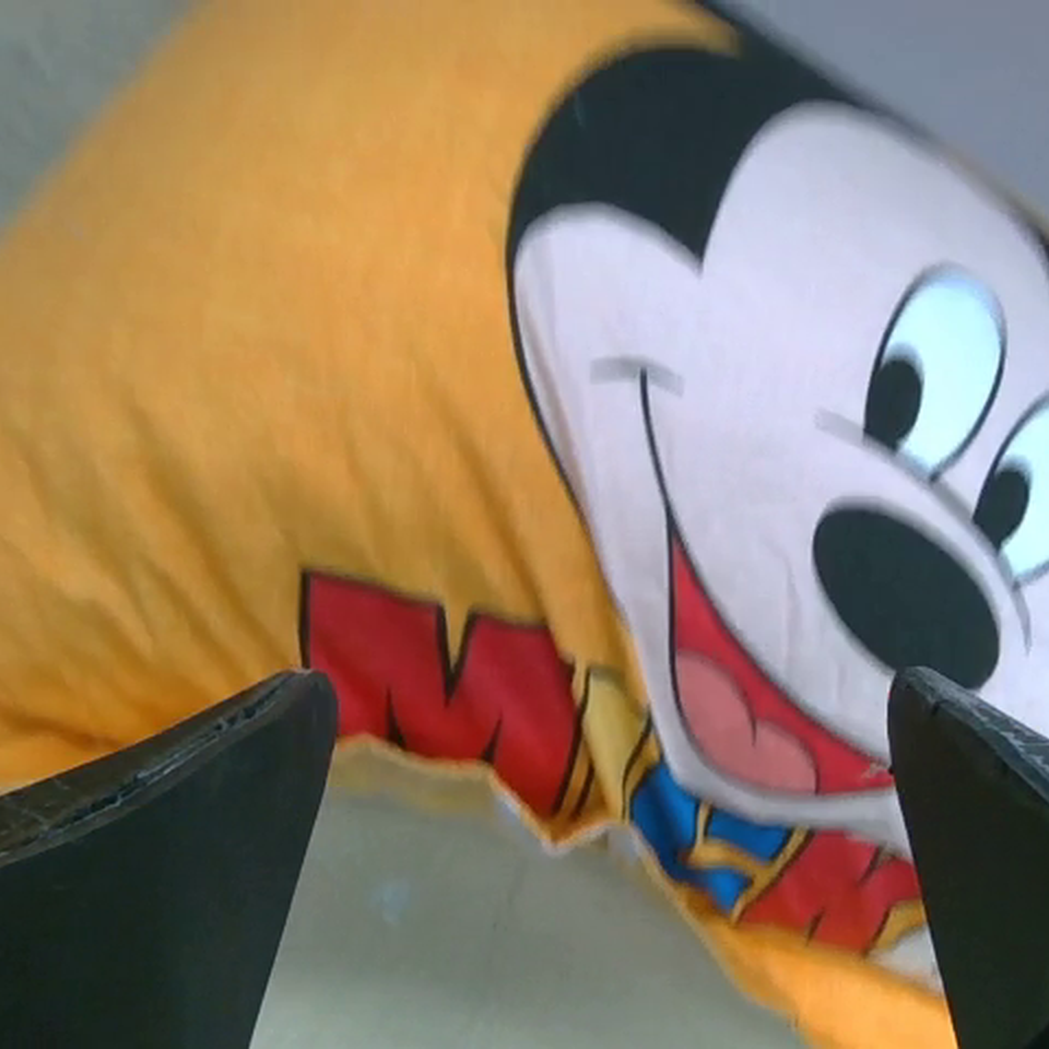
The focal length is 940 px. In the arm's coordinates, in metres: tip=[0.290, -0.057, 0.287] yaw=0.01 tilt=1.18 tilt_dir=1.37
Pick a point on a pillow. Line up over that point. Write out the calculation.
Pillow: at (503, 372)
Where the gripper would land: (443, 740)
Offset right in the image: about 0.001 m
Offset up in the image: about 0.086 m
Image right, in the arm's axes = (cos(yaw), sin(yaw)) = (cos(0.01), sin(0.01)) = (1.000, 0.010)
Image up, in the arm's axes = (-sin(yaw), cos(yaw)) = (-0.010, 1.000)
Move = offset right * image right + offset up * image up = 0.001 * (1.000, 0.010) + 0.086 * (-0.010, 1.000) = (0.000, 0.086) m
New position = tip + move = (0.290, -0.057) + (0.000, 0.086) = (0.290, 0.029) m
Length of the move = sqrt(0.000^2 + 0.086^2) = 0.086 m
Lined up before moving (within 0.02 m)? 0.086 >= 0.02, so no
